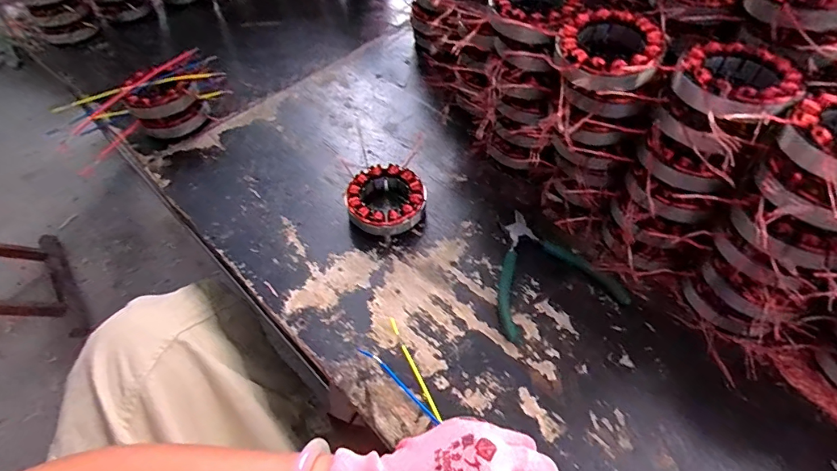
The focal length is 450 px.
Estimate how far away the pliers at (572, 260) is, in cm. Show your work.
Edges: (517, 211), (517, 345)
Real size across the line of sight ≈ 13.7 cm
Size in pixels = 345 - 211 = 134 px
Distance from the camera = focal length · real size / size in pixels = 450 · 13.7 / 134 = 46.0 cm
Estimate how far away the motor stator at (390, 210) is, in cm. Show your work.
Edges: (344, 200), (427, 200)
Real size across the line of sight ≈ 9.3 cm
Size in pixels = 427 - 344 = 83 px
Distance from the camera = focal length · real size / size in pixels = 450 · 9.3 / 83 = 50.4 cm
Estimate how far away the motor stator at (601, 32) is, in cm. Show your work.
Edges: (555, 49), (665, 49)
Real size across the line of sight ≈ 9.7 cm
Size in pixels = 665 - 555 = 110 px
Distance from the camera = focal length · real size / size in pixels = 450 · 9.7 / 110 = 39.7 cm
